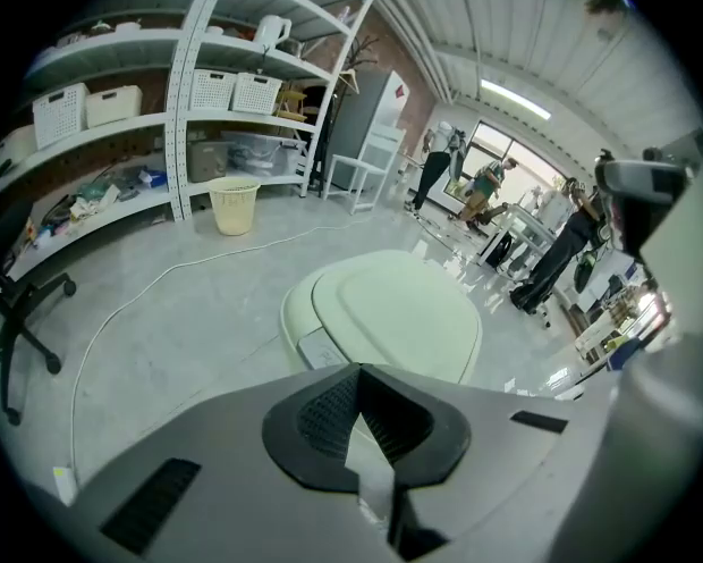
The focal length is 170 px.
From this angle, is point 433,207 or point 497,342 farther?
point 433,207

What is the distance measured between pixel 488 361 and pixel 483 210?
4.025 m

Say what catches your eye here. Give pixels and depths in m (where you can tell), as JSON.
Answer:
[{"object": "small panel", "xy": [320, 353]}, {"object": "small yellow basket", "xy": [235, 206], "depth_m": 0.692}]

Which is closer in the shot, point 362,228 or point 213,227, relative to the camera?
point 213,227

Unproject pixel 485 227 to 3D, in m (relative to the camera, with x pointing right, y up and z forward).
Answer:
(3.326, 1.358, 3.515)

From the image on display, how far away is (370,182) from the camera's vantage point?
2212 mm

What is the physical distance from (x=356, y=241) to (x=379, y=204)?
3.760 ft

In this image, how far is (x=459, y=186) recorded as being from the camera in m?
3.732

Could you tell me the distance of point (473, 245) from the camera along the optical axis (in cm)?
234.0

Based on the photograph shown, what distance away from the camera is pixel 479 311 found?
1045mm

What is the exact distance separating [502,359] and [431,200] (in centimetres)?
448.2

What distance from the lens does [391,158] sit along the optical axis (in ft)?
4.590

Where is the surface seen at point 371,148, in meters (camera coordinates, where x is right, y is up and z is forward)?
(0.206, 1.435, 1.575)

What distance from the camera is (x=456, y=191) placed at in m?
3.823

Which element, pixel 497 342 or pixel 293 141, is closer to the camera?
pixel 497 342

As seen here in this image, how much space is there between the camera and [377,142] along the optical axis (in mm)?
1400

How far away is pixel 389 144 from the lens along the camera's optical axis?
4.439 feet

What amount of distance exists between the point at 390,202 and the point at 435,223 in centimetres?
76.9
